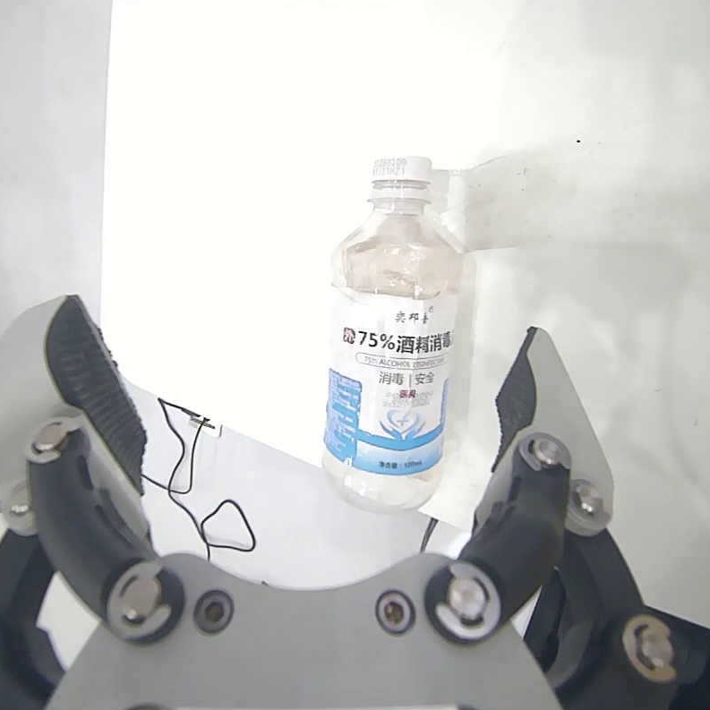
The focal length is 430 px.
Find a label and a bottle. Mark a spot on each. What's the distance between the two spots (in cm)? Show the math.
Label: at (391, 346), depth ≈ 20.2 cm
Bottle: at (399, 268), depth ≈ 19.6 cm
Gap across the image ≈ 3.6 cm
Depth gap = 20.2 − 19.6 = 0.6 cm
Distance = √(gap across the image² + depth gap²) = √(3.6² + 0.6²) = 3.6 cm
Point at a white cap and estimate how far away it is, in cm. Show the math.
Position in the image: (407, 166)
Edges: (374, 167), (431, 170)
Size in pixels = √((431 − 374)² + (170 − 167)²) = 57 px
Real size ≈ 2.7 cm
Distance = focal length × real size / size in pixels = 430 × 2.7 / 57 = 20.4 cm
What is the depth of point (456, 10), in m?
0.214
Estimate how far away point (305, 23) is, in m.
0.248
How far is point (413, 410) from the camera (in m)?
0.208
